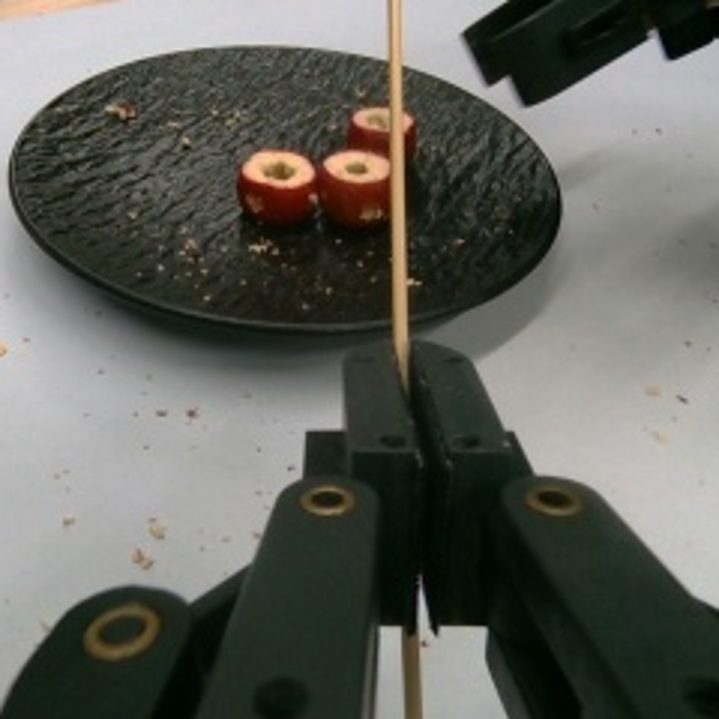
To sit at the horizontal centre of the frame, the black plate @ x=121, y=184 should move right.
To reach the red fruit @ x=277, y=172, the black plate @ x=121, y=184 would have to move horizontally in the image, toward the right.
